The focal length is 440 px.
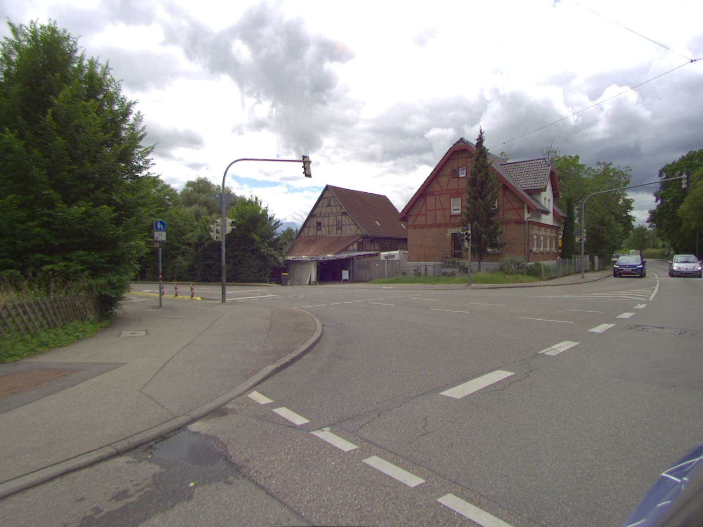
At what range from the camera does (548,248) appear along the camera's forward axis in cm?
3626

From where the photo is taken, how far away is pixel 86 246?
10.2m

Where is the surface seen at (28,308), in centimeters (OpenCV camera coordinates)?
(-531, 71, 688)

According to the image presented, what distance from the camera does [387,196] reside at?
63.3 metres

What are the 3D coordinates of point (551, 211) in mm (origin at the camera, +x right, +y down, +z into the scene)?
(16262, -4102, 36661)

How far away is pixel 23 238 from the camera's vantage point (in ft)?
31.3

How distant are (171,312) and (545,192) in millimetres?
31142

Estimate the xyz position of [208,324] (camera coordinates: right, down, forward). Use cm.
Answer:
(-331, 136, 996)

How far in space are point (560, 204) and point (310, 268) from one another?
25312 mm

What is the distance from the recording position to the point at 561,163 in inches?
1703

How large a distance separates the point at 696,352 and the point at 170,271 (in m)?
49.0

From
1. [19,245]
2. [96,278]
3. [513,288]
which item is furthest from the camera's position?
[513,288]

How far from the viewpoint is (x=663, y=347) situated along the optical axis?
752 cm

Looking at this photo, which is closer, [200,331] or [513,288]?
[200,331]

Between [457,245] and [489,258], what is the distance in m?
2.80

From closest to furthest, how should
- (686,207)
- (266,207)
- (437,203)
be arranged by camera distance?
(437,203) → (266,207) → (686,207)

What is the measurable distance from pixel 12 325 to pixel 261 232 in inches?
1246

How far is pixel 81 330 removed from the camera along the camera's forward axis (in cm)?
860

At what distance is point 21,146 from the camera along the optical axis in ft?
33.1

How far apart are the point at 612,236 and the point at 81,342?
51716 millimetres

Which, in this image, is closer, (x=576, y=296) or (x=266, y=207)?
(x=576, y=296)

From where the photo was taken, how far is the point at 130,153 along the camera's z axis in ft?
37.5

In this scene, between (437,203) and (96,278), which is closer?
(96,278)
